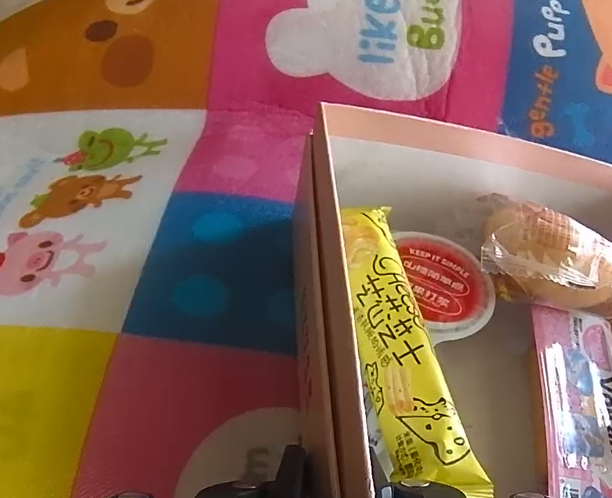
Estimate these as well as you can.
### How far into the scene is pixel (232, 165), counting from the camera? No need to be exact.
About 29 cm

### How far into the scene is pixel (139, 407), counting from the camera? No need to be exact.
About 17 cm

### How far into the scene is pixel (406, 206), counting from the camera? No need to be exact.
About 25 cm

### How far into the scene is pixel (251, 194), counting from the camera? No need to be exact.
About 27 cm

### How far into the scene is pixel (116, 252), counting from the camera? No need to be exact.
About 23 cm

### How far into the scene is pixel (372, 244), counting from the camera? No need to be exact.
About 21 cm

